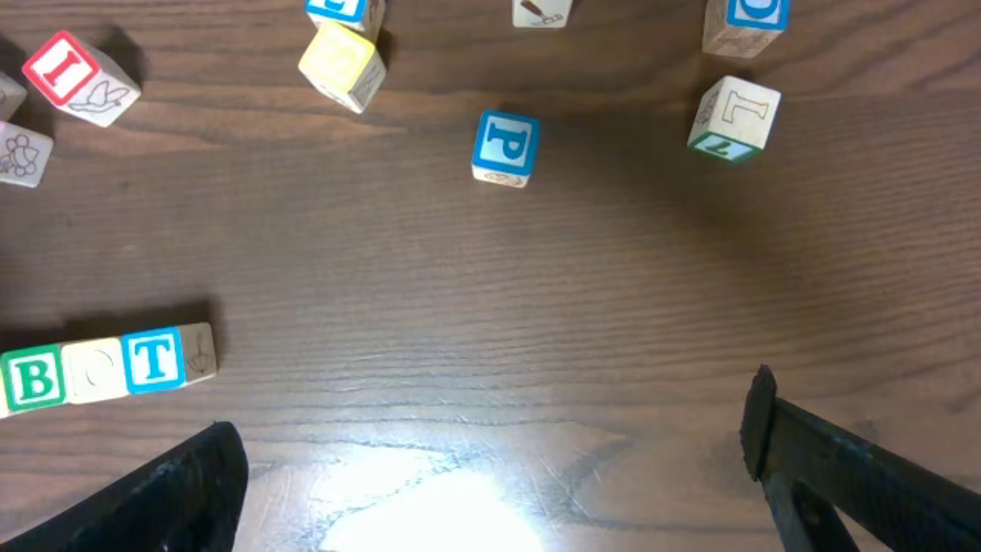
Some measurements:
To crop the blue-edged block @ (506, 147) out of the photo while keeping the green cube @ (32, 368), which edge should you trim from: top or bottom?
top
Would nudging the yellow block @ (339, 54) leftward in the camera's view give it more room from the blue-edged block @ (506, 147)?
yes
In image pixel coordinates, with x growing rightward, does the blue-edged block @ (506, 147) have a larger x value than the yellow block @ (339, 54)?
yes
